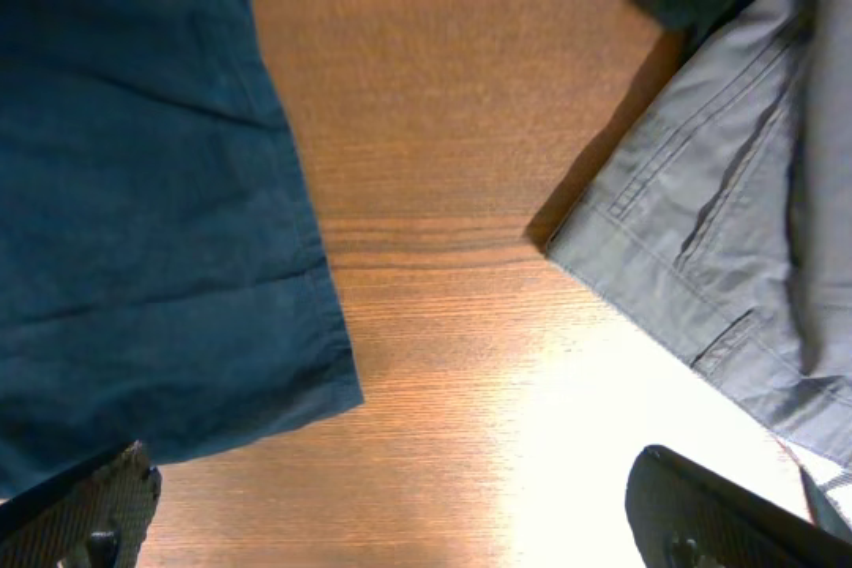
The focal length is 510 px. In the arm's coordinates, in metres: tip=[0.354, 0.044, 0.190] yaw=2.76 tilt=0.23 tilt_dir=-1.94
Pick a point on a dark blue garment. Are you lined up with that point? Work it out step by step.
Dark blue garment: at (115, 313)
Going straight down, the gripper lands at: (392, 276)
Offset right in the picture ≈ -0.160 m
Offset up in the picture ≈ -0.023 m
Picture right, in the arm's axes = (cos(yaw), sin(yaw)) = (cos(2.76), sin(2.76)) = (-0.928, 0.372)
Picture up, in the arm's axes = (-sin(yaw), cos(yaw)) = (-0.372, -0.928)
Move = offset right × picture right + offset up × picture up = -0.160 × (-0.928, 0.372) + (-0.023) × (-0.372, -0.928) = (0.157, -0.038) m
Goal = tip + move = (0.354, 0.044) + (0.157, -0.038) = (0.511, 0.006) m
Distance to move = √(0.157² + (-0.038)²) = 0.162 m
Lined up (within 0.02 m)? 0.162 ≥ 0.02, so no
